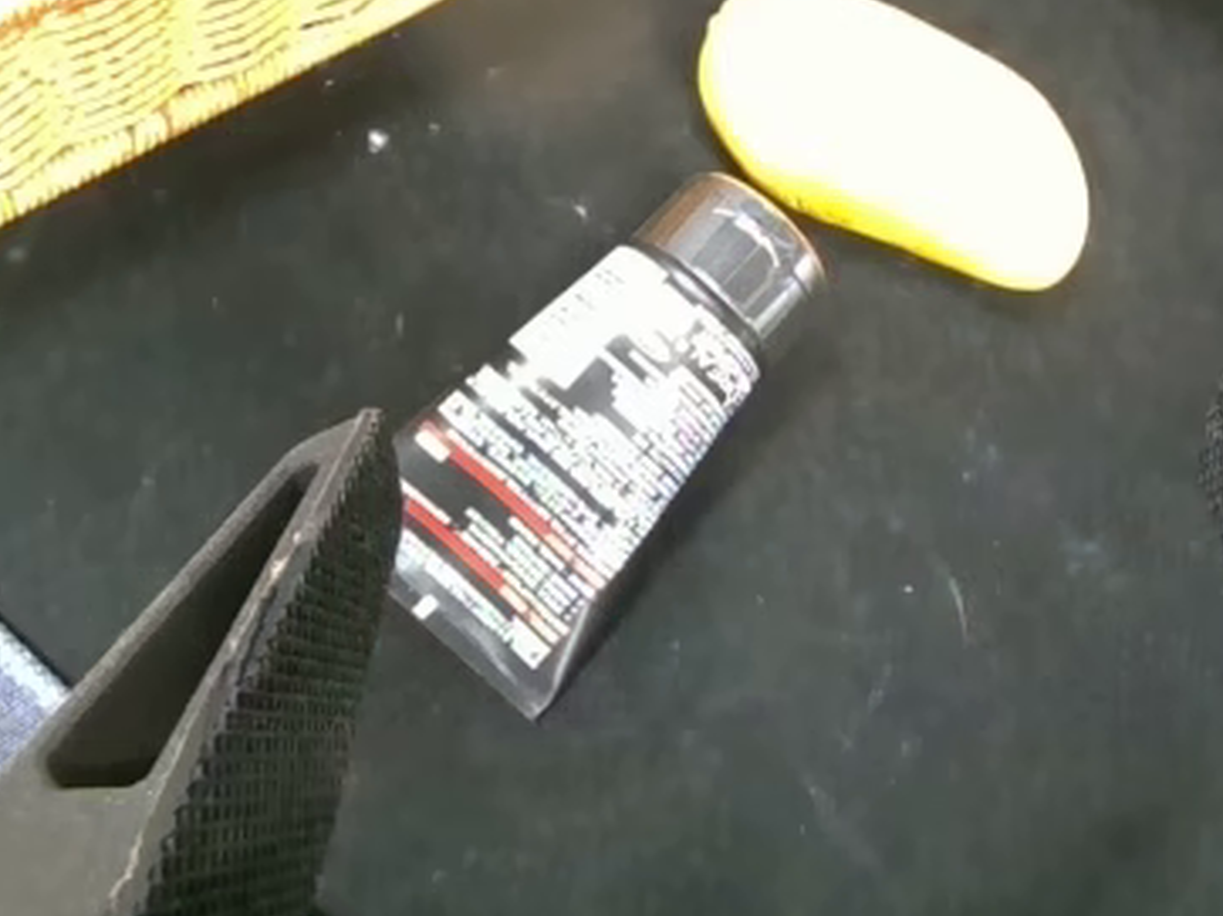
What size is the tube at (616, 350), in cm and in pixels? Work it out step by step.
Real size ≈ 12.9 cm
Opposite edges: (435, 635), (724, 181)
Apparent size = √((724 − 435)² + (635 − 181)²) = 538 px
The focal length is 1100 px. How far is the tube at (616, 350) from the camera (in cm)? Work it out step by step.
Depth = focal length × real size / apparent size = 1100 × 12.9 / 538 = 26.4 cm
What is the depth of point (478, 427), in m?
0.26
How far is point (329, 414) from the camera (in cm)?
26.8
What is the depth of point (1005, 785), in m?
0.28
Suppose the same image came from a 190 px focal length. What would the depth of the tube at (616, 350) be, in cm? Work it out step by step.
Depth = focal length × real size / apparent size = 190 × 12.9 / 538 = 4.6 cm
